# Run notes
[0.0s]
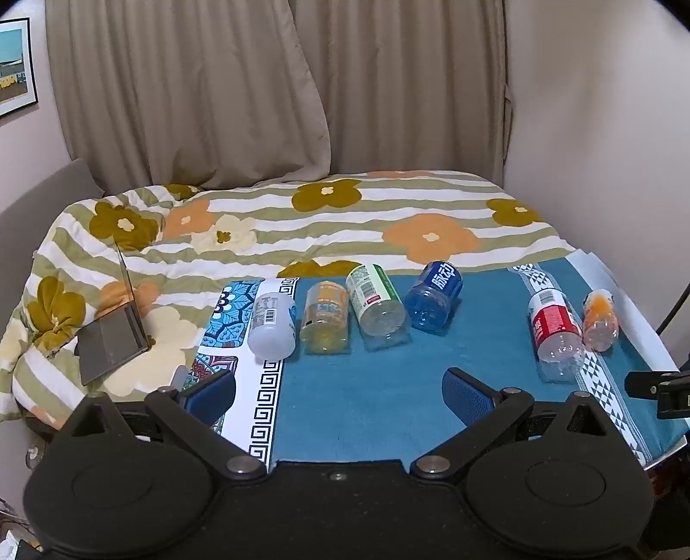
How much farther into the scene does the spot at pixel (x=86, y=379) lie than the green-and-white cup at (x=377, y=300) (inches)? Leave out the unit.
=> 7.5
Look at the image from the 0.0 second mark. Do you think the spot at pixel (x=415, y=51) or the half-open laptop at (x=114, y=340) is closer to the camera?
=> half-open laptop at (x=114, y=340)
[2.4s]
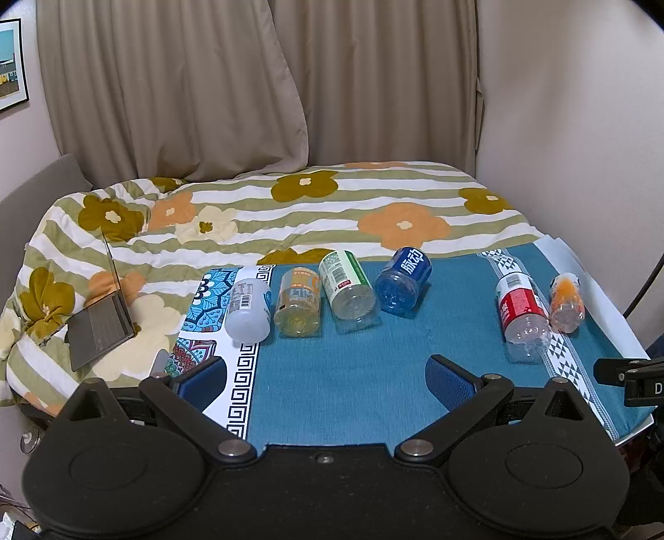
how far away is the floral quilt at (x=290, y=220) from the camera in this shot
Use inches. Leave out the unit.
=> 40.2
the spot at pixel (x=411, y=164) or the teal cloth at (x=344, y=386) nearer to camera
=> teal cloth at (x=344, y=386)
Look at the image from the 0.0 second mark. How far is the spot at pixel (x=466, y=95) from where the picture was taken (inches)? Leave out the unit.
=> 48.2
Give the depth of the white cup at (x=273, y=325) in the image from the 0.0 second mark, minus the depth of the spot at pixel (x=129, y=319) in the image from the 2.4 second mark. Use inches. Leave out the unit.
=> -12.9
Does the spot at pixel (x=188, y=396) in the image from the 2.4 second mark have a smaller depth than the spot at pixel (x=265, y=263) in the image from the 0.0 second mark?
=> Yes
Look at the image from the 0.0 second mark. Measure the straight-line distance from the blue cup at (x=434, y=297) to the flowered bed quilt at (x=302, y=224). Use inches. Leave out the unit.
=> 29.4
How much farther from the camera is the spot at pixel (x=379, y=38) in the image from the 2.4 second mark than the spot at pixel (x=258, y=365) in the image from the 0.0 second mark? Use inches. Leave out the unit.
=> 25.5
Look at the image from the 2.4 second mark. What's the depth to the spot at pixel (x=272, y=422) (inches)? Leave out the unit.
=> 12.8
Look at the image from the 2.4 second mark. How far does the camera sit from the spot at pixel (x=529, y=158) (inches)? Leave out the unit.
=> 38.5
